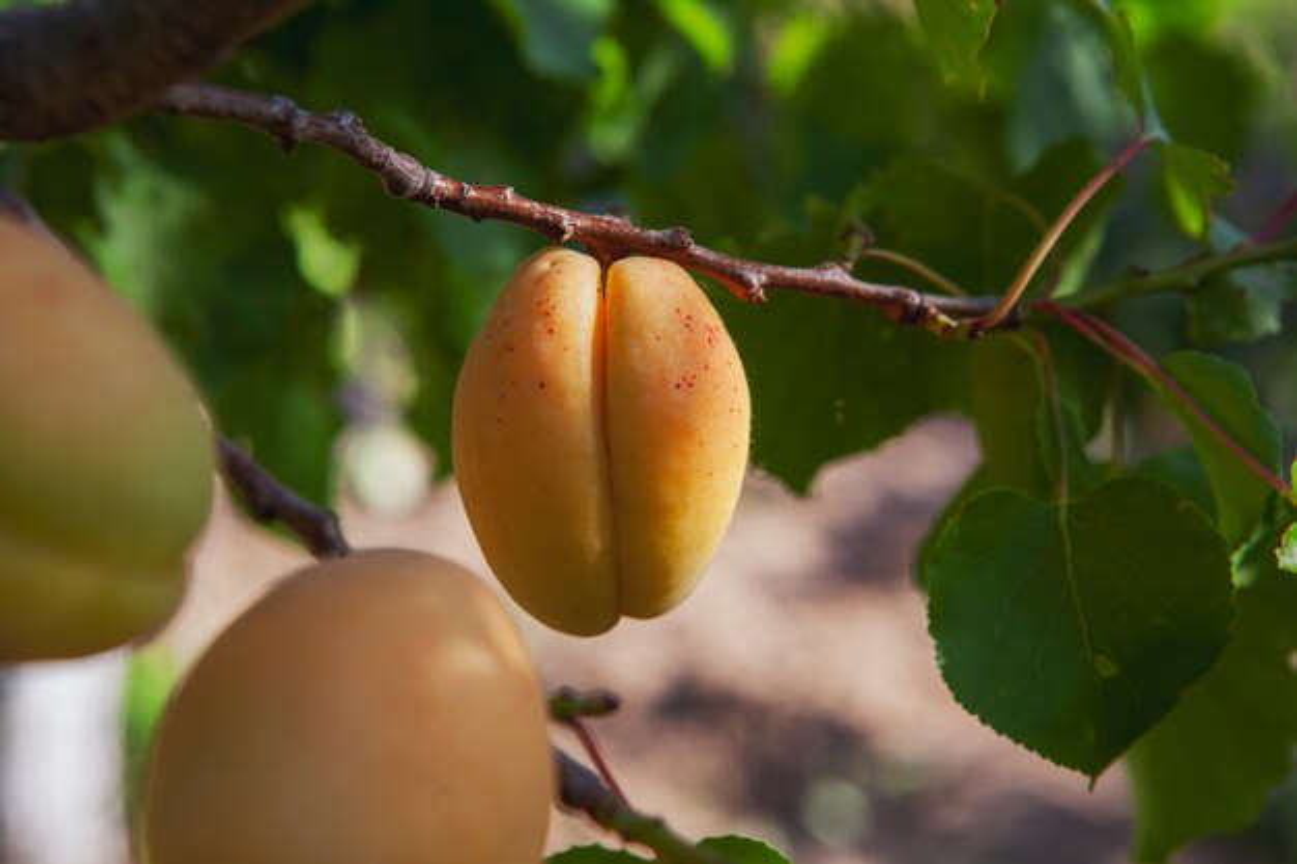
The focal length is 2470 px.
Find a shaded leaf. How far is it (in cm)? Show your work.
Position in the image: (1078, 614)
Endpoints: (939, 651), (1229, 574)
Span in the image = √((1229 - 939)² + (651 - 574)²) = 300 px
True span ≈ 4.8 cm
Depth = focal length × true span / span in the image = 2470 × 4.8 / 300 = 39.5 cm
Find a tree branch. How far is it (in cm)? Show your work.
Position in the image: (554, 216)
Endpoints: (162, 98), (983, 309)
Span in the image = √((983 - 162)² + (309 - 98)²) = 848 px
True span ≈ 12.1 cm
Depth = focal length × true span / span in the image = 2470 × 12.1 / 848 = 35.2 cm
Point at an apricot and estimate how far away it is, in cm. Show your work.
Position in the image: (601, 436)
Endpoints: (589, 635), (618, 262)
Span in the image = √((618 - 589)² + (635 - 262)²) = 374 px
True span ≈ 5.2 cm
Depth = focal length × true span / span in the image = 2470 × 5.2 / 374 = 34.3 cm
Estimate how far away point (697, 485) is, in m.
0.350
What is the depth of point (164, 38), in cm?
32.5
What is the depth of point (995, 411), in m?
0.445
